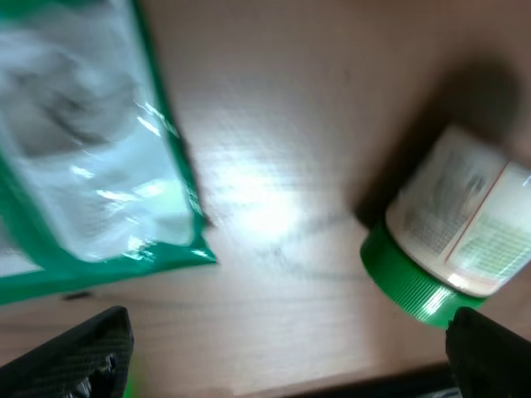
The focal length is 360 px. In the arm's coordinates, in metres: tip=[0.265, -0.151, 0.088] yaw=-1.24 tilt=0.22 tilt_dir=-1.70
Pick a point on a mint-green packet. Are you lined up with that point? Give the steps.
Mint-green packet: at (69, 215)
Going straight down, the gripper lands at: (247, 161)
Offset right in the image ~ -0.081 m
Offset up in the image ~ -0.011 m
Image right, in the arm's axes = (cos(yaw), sin(yaw)) = (cos(-1.24), sin(-1.24)) = (0.325, -0.946)
Image up, in the arm's axes = (-sin(yaw), cos(yaw)) = (0.946, 0.325)
Move = offset right * image right + offset up * image up = -0.081 * (0.325, -0.946) + (-0.011) * (0.946, 0.325) = (-0.037, 0.073) m
Target = tip + move = (0.265, -0.151) + (-0.037, 0.073) = (0.228, -0.078) m
Length of the move = sqrt((-0.037)**2 + 0.073**2) = 0.082 m
Lined up (within 0.02 m)? 0.082 >= 0.02, so no
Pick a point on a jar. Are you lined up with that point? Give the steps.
Jar: at (479, 211)
Going straight down, the gripper lands at: (247, 161)
Offset right in the image ~ 0.091 m
Offset up in the image ~ -0.004 m
Image right, in the arm's axes = (cos(yaw), sin(yaw)) = (cos(-1.24), sin(-1.24)) = (0.325, -0.946)
Image up, in the arm's axes = (-sin(yaw), cos(yaw)) = (0.946, 0.325)
Move = offset right * image right + offset up * image up = 0.091 * (0.325, -0.946) + (-0.004) * (0.946, 0.325) = (0.026, -0.087) m
Target = tip + move = (0.265, -0.151) + (0.026, -0.087) = (0.291, -0.238) m
Length of the move = sqrt(0.026**2 + (-0.087)**2) = 0.091 m
Lined up (within 0.02 m)? 0.091 >= 0.02, so no
